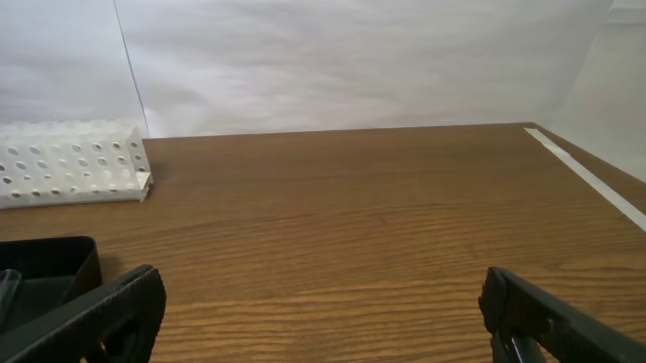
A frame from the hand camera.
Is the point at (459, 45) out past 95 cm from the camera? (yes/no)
no
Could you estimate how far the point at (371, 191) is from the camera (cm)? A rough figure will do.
approx. 47 cm
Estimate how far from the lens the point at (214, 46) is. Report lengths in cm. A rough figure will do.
approx. 54 cm
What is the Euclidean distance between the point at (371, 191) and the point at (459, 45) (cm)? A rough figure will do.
approx. 34 cm
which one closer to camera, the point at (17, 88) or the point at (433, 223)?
the point at (433, 223)
